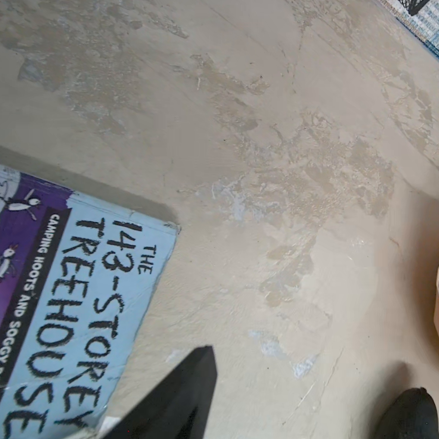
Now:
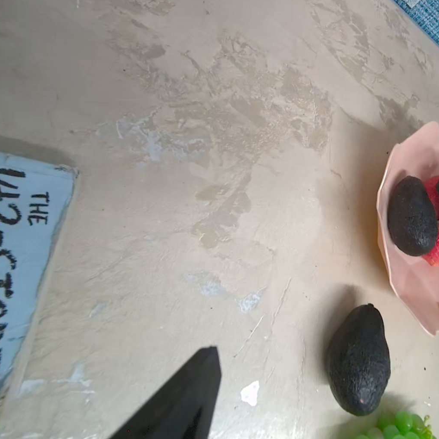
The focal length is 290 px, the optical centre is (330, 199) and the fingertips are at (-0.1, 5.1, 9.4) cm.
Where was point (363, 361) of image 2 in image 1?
out of view
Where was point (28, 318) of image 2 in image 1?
[125, 360]
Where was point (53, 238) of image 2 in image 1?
[154, 287]
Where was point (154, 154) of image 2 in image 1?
[237, 214]
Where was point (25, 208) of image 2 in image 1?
[137, 258]
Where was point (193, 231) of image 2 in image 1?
[261, 288]
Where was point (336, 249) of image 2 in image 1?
[390, 320]
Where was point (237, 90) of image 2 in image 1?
[311, 158]
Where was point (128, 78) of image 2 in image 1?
[226, 146]
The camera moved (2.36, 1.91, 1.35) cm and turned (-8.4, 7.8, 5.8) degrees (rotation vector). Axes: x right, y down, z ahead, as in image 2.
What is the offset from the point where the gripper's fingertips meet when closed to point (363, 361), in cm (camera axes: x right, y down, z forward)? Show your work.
In image 1: out of view, so can't triangulate
Estimated depth ≈ 26.2 cm
Right of the camera ≈ 3.1 cm
Down from the camera ≈ 13.7 cm
Offset = (right, down, depth) - fingertips = (3.1, 13.7, 26.2) - (-0.1, 5.1, 9.4) = (3.2, 8.6, 16.8) cm
Would the fingertips close on that exact spot? no
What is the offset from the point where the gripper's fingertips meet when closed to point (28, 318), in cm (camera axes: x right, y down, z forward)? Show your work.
In image 1: (125, 360)
Lens distortion: small
Corrected for the turn = (125, 360) rotated by (8.4, -7.8, -5.8) degrees = (95, 344)
Disparity in x = 95 - 28 = 67 px
Pixels from centre = 95 - 330 = -235 px
Depth = (focal length × move right - pixels from centre × move ahead) / disparity = (290 × 2.36 - (-235) × 1.35) / 67 = (684.4 - (-317.25)) / 67 = 1001.65 / 67 = 14.9 cm
Right of the camera ≈ -15.5 cm
Down from the camera ≈ 5.8 cm
Offset = (right, down, depth) - fingertips = (-15.5, 5.8, 14.9) - (-0.1, 5.1, 9.4) = (-15.4, 0.7, 5.5) cm
Would the fingertips close on that exact spot? no
